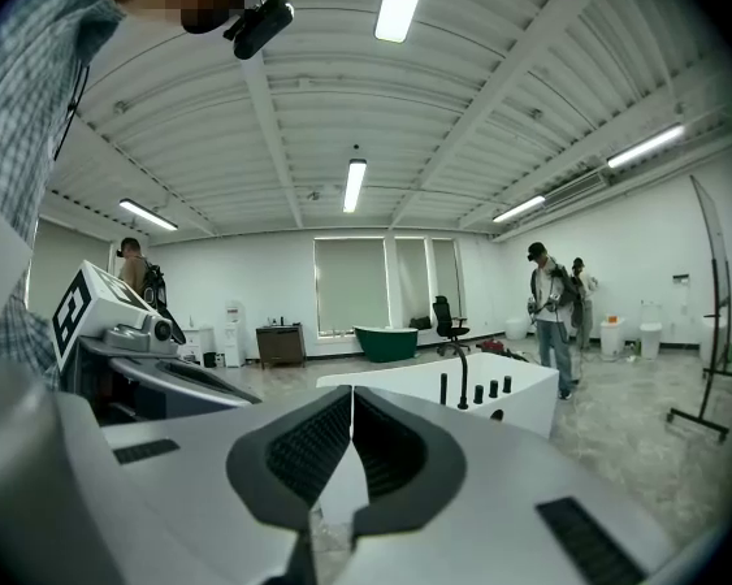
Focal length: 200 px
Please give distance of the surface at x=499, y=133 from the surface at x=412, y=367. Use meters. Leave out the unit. 2.80
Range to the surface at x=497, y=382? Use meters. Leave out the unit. 0.88
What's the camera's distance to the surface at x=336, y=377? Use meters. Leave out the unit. 1.40
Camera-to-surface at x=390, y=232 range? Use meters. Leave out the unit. 4.48
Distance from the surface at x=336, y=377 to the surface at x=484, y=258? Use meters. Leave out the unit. 5.12
